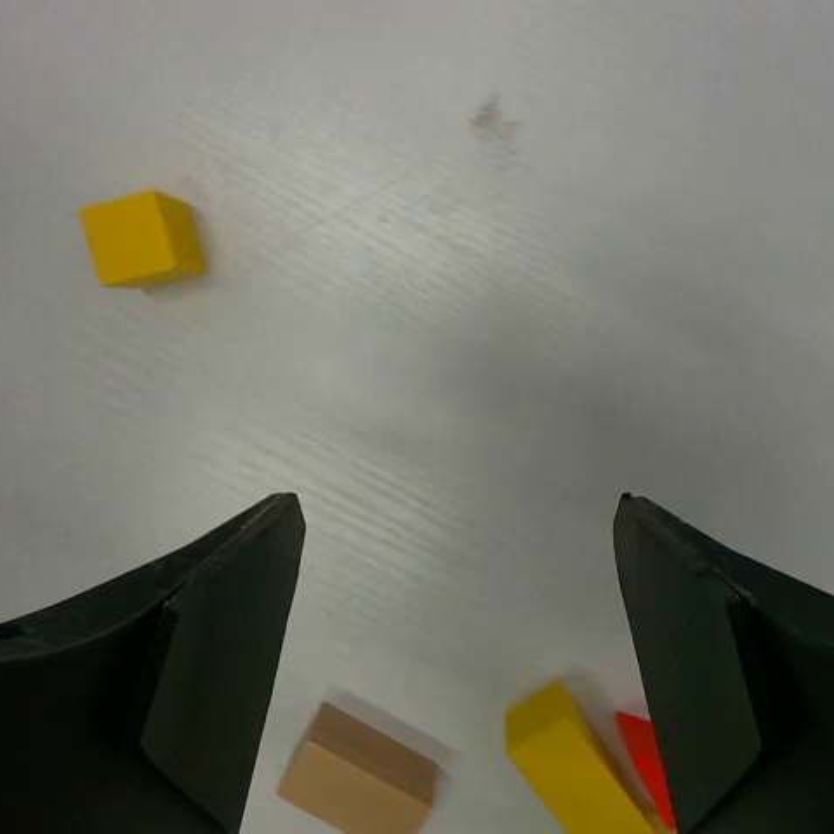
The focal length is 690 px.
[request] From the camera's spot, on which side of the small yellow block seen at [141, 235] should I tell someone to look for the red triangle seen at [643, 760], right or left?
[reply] right
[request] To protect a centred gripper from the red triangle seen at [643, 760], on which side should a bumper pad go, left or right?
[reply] right
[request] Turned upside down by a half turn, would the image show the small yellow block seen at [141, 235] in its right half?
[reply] yes
